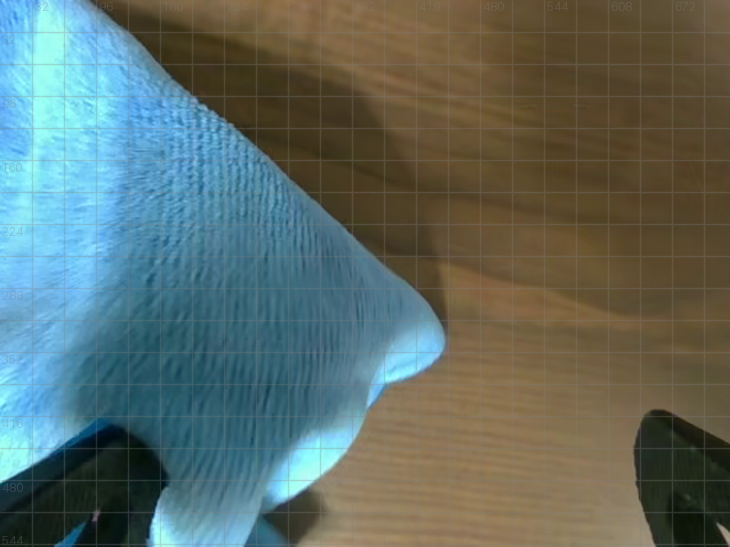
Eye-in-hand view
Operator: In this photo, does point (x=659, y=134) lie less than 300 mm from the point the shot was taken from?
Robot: yes
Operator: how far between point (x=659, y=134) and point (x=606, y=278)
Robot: My estimate is 68 mm.
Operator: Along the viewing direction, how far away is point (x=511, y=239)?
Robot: 196 mm from the camera.
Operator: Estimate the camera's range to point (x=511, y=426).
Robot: Close to 195 mm.
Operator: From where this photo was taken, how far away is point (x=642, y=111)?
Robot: 204 mm, roughly.
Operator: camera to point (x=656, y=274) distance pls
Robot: About 204 mm.
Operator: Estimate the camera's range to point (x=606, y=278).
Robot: About 201 mm.
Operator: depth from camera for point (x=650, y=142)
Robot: About 204 mm.
